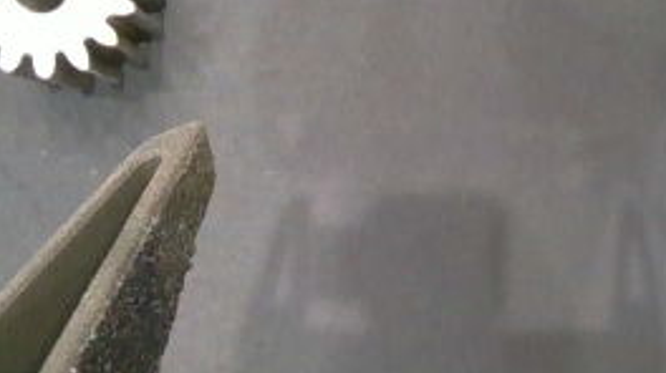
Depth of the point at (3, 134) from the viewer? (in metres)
Estimated at 0.264 metres.
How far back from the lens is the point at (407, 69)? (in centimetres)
25.7 centimetres.
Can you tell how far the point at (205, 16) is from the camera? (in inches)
I'd estimate 10.3 inches.
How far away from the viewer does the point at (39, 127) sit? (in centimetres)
It's roughly 26.4 centimetres from the lens.
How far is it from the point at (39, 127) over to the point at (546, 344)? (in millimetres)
Just about 170 millimetres.
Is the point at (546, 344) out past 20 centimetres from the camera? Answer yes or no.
Yes
